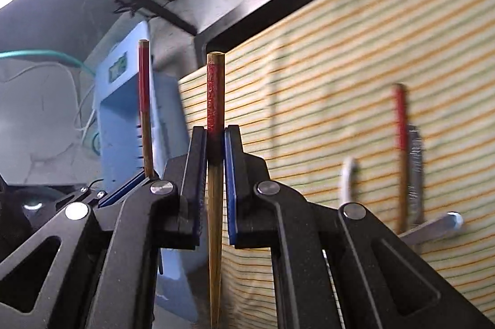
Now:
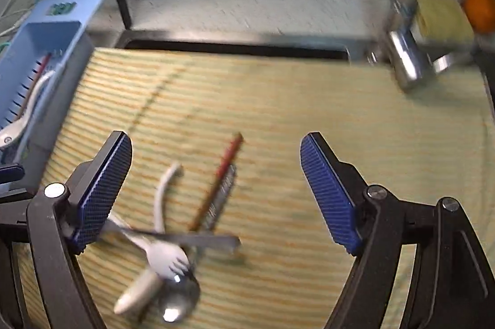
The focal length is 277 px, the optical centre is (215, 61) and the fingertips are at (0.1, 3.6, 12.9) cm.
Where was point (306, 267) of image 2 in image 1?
out of view
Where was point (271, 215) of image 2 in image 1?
[479, 162]
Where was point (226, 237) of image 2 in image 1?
[446, 216]
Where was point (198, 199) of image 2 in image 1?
[392, 186]
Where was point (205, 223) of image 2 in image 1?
[412, 210]
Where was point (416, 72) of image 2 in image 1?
out of view
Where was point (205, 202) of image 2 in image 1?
[402, 186]
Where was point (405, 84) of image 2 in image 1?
out of view
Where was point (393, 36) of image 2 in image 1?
out of view
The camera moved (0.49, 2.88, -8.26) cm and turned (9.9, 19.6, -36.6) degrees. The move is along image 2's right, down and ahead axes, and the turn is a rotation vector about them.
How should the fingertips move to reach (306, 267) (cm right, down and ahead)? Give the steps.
Same point in image 1: out of view, so can't triangulate
Depth by eye: about 17.4 cm
Right of the camera: about 7.6 cm
Down from the camera: about 17.3 cm
From the fingertips = (right, down, depth) - fingertips = (7.6, 17.3, 17.4) - (0.1, 3.6, 12.9) = (7.5, 13.7, 4.5) cm
Between the fingers? no
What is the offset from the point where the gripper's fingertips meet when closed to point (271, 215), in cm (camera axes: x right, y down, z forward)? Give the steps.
Same point in image 1: (479, 162)
Lens distortion: too large to triangulate
Depth by eye: about 21.1 cm
Right of the camera: about 4.8 cm
Down from the camera: about 13.4 cm
From the fingertips = (right, down, depth) - fingertips = (4.8, 13.4, 21.1) - (0.1, 3.6, 12.9) = (4.7, 9.8, 8.2) cm
Between the fingers? no
